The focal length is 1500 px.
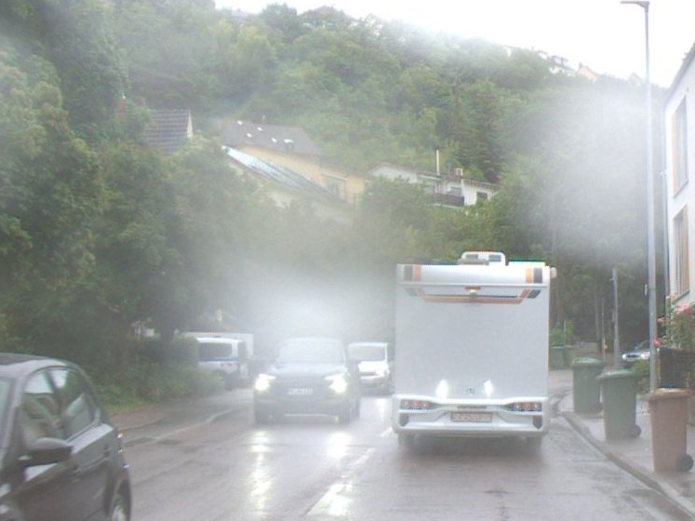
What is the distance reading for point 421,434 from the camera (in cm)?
2081

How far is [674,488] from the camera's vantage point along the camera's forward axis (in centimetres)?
1521

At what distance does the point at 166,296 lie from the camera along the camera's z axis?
3547cm

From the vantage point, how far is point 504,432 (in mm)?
20717

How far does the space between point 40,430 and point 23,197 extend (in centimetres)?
1275

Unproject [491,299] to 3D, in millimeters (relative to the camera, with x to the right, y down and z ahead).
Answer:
(2010, 514, 20906)

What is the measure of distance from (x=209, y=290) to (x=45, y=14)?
9804 mm

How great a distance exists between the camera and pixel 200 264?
35.0 m

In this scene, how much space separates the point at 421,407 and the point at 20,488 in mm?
13851

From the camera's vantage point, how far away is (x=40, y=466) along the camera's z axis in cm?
795

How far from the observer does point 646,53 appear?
3081cm

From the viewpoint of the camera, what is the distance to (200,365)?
4550 cm

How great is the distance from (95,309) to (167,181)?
3175 millimetres

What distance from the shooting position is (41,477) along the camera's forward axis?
26.2 ft

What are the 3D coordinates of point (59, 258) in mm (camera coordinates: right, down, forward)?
(-4625, -26, 24874)

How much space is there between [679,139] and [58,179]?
25948 millimetres

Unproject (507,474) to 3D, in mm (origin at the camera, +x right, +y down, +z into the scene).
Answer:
(1938, 2475, 18043)
